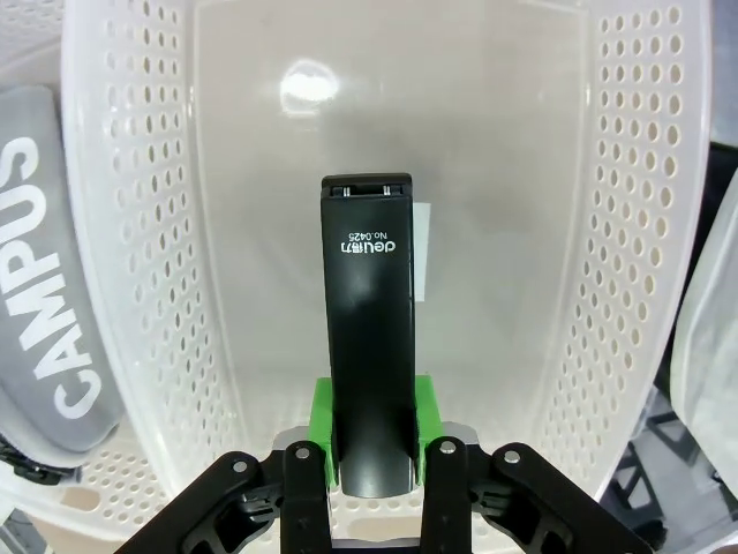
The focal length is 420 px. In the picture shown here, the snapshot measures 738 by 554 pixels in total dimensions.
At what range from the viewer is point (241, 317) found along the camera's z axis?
20.8 cm

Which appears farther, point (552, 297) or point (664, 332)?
point (552, 297)

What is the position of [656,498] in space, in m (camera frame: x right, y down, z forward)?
(1.202, 0.904, 1.298)

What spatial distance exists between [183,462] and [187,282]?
83mm

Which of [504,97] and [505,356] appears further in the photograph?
[505,356]

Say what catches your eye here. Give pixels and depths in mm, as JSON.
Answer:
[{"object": "stapler", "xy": [369, 346], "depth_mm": 122}]

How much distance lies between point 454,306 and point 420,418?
9.6 cm

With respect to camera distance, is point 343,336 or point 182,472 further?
point 182,472

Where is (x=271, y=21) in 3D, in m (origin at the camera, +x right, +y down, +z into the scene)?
(-0.043, -0.113, 0.153)

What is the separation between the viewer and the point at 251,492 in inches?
3.57

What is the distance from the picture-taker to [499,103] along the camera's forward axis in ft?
0.56

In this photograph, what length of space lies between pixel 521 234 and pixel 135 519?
10.77 inches

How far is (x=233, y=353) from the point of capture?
216 millimetres

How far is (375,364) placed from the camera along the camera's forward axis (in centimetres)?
12.3

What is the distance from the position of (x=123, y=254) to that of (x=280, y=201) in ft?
0.25

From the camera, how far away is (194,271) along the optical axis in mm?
186

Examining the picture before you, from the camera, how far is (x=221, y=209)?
186 millimetres

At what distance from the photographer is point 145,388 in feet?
0.47
